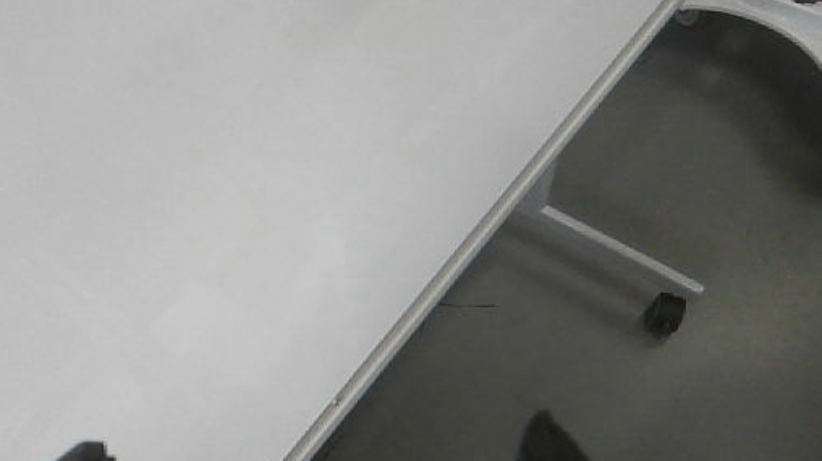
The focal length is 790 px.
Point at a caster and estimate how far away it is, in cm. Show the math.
Position in the image: (662, 319)
Edge pixels: (655, 333), (674, 295)
Size in the image = √((674 - 655)² + (333 - 295)²) = 42 px
Physical size ≈ 6.7 cm
Distance = focal length · physical size / size in the image = 790 · 6.7 / 42 = 126.0 cm
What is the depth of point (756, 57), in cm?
154.1
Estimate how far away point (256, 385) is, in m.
0.484
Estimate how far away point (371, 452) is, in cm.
122.7
